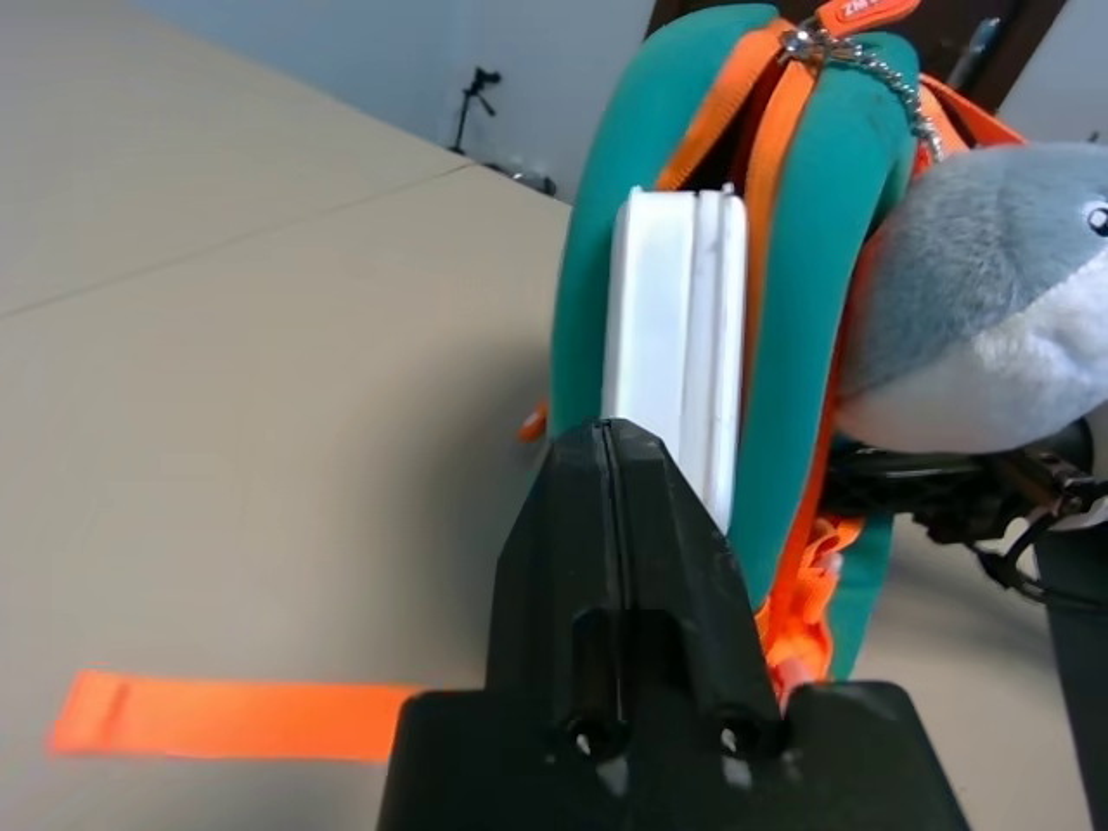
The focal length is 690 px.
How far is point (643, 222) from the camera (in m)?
0.145
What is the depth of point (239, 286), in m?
0.428
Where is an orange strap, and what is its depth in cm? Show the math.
Location: (116, 714)
Endpoints: (232, 757), (235, 683)
Apparent size = √((235 - 232)² + (757 - 683)²) = 74 px
True size ≈ 2.5 cm
Distance = focal length × true size / apparent size = 690 × 2.5 / 74 = 23.3 cm
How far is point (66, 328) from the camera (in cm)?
35.1
